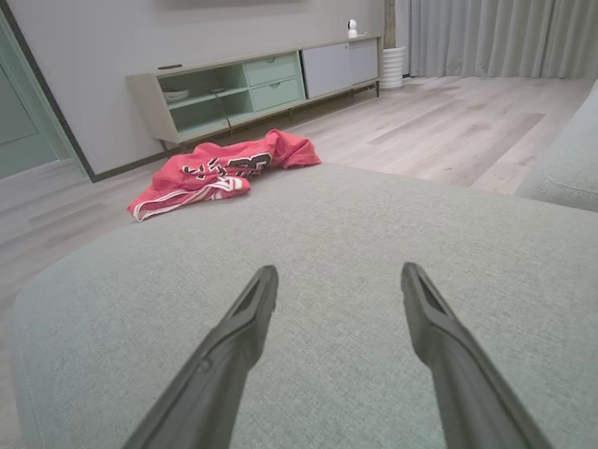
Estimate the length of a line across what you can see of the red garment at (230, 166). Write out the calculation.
True size ~ 28.0 cm
Endpoints: (146, 189), (312, 145)
Size in pixels = sqrt((312 - 146)**2 + (189 - 145)**2) = 172 px
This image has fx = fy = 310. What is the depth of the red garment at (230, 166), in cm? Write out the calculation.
Depth = focal length * true size / size in pixels = 310 * 28.0 / 172 = 50.5 cm
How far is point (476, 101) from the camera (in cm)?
233.7
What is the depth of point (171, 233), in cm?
38.4
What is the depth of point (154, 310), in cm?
27.3
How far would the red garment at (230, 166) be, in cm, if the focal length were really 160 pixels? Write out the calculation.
Depth = focal length * true size / size in pixels = 160 * 28.0 / 172 = 26.0 cm
